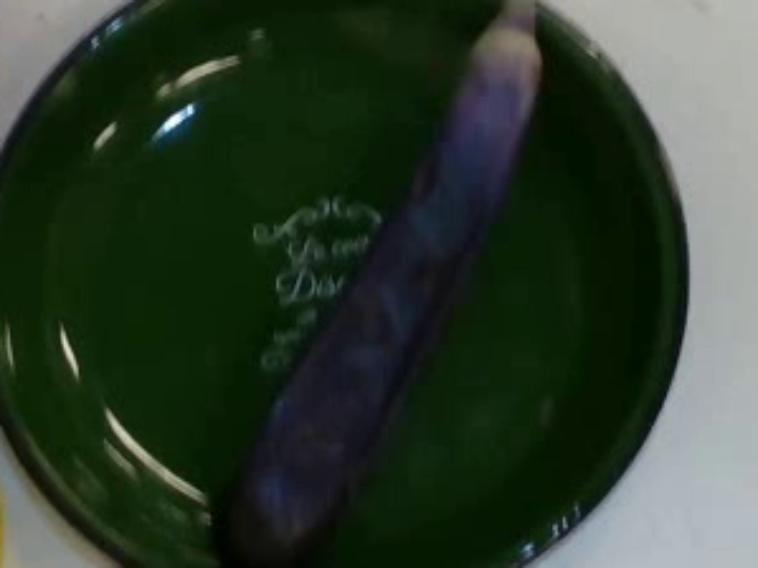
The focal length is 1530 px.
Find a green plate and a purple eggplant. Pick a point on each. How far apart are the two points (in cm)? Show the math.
Green plate: pixel (196, 178), depth ~ 52.7 cm
Purple eggplant: pixel (315, 447), depth ~ 46.1 cm
Gap across the image ~ 9.5 cm
Depth gap = 52.7 - 46.1 = 6.6 cm
Distance = sqrt(gap across the image**2 + depth gap**2) = sqrt(9.5**2 + 6.6**2) = 11.6 cm
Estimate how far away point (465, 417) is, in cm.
49.4
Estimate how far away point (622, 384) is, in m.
0.474
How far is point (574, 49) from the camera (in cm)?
49.3
